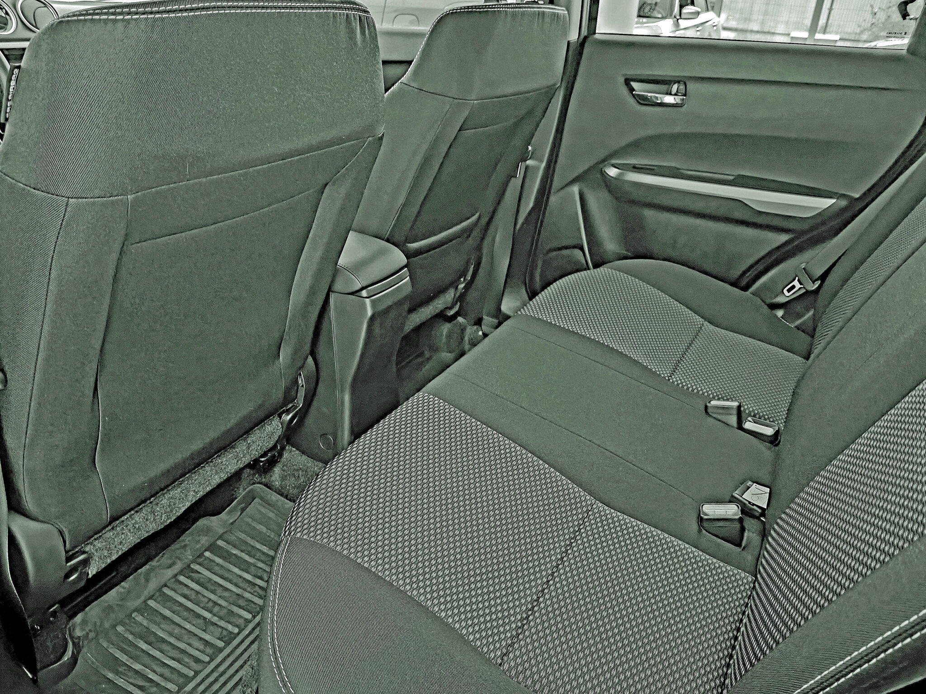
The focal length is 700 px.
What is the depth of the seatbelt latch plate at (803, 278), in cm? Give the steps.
Opposite edges: (805, 263), (786, 298)
Actual size ~ 8.4 cm
Size in the image = sqrt((805 - 786)**2 + (298 - 263)**2) = 40 px
Distance = focal length * actual size / size in the image = 700 * 8.4 / 40 = 147.0 cm
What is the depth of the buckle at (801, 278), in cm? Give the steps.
Opposite edges: (805, 263), (786, 298)
Actual size ~ 8.4 cm
Size in the image = sqrt((805 - 786)**2 + (298 - 263)**2) = 40 px
Distance = focal length * actual size / size in the image = 700 * 8.4 / 40 = 147.0 cm
